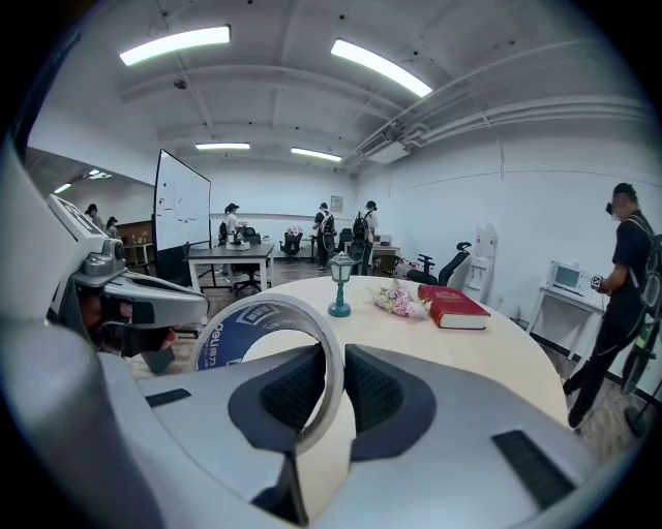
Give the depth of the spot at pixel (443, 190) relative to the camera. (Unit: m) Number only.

2.438

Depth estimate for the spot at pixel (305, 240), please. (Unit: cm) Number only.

501.0

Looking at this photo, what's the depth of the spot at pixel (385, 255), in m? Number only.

2.915

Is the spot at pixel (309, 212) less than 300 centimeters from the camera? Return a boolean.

false

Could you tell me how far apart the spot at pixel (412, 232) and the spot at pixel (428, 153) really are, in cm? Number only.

181.4

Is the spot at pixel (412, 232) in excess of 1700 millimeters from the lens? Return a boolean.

true

